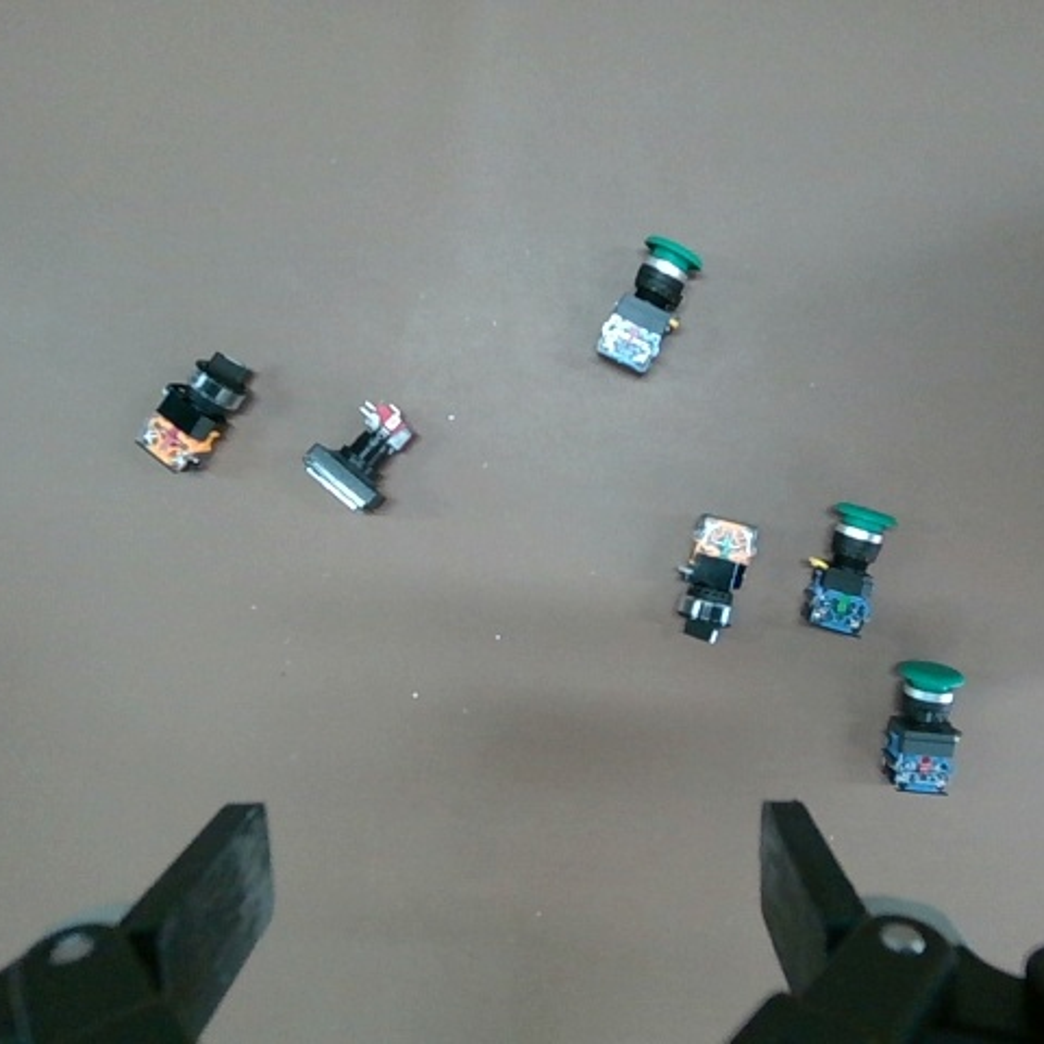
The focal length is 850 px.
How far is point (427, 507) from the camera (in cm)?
54.5
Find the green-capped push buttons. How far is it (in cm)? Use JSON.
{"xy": [842, 594], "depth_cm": 51.5}
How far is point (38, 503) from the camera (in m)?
0.554
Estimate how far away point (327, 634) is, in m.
0.554
